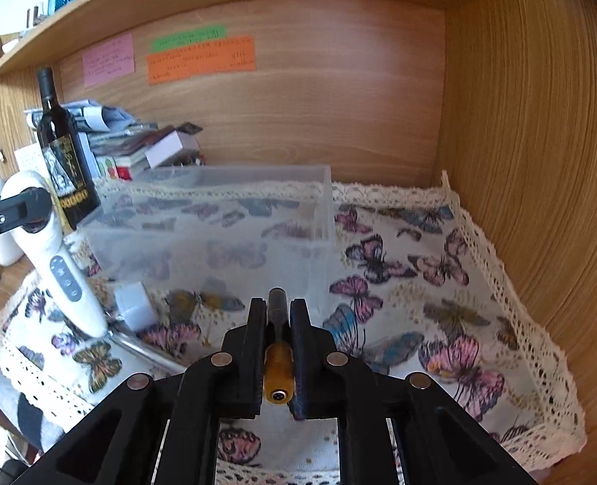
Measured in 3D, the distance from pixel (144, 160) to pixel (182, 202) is 11.0 centimeters.
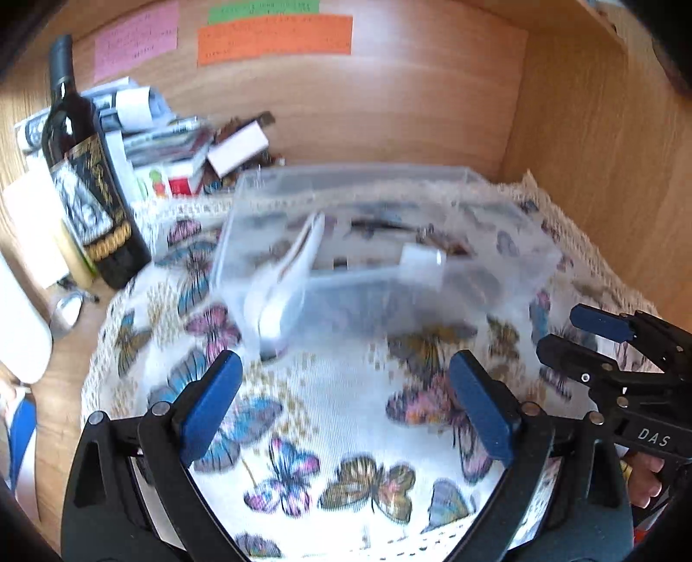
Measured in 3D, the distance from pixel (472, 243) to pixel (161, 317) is 33.4 centimeters.
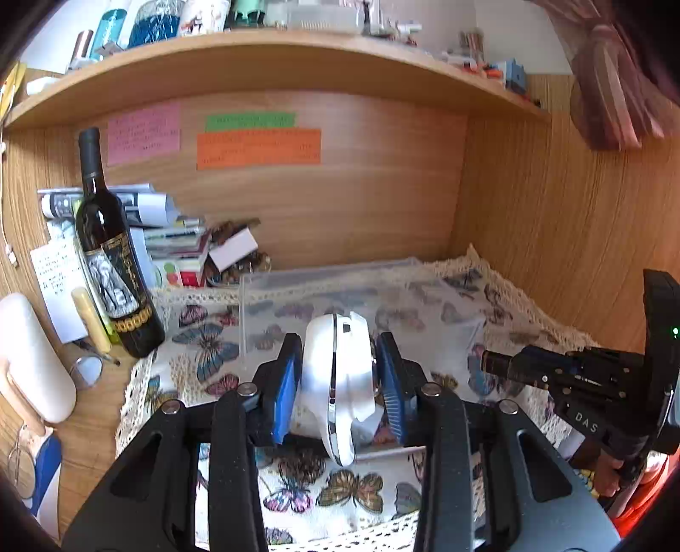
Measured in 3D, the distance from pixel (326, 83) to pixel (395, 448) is 44.7 centimeters.
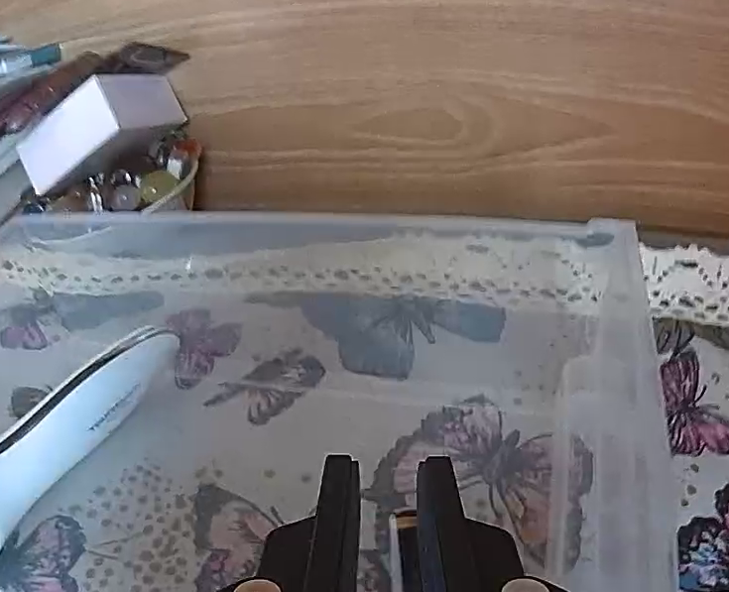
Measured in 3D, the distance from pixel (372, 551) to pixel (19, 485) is 12.8 centimeters.
